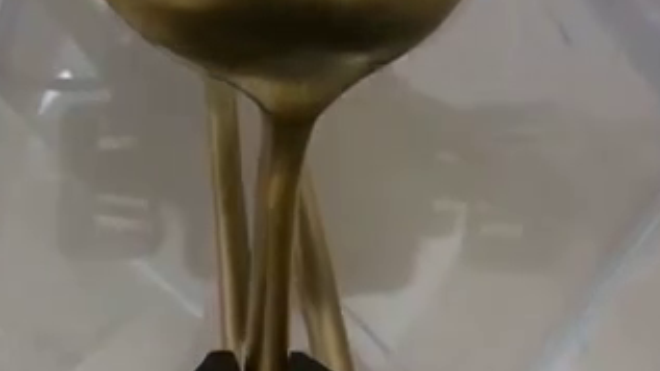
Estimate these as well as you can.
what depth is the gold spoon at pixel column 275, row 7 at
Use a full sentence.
The distance from the camera to the gold spoon at pixel column 275, row 7 is 7.5 cm.
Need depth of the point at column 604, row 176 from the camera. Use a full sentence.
The point at column 604, row 176 lies at roughly 12.7 cm from the camera.
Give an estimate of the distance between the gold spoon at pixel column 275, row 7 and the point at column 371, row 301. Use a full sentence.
The vector from the gold spoon at pixel column 275, row 7 to the point at column 371, row 301 has a length of 7.0 cm.
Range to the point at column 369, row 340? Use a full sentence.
The distance between the lens and the point at column 369, row 340 is 13.2 cm.
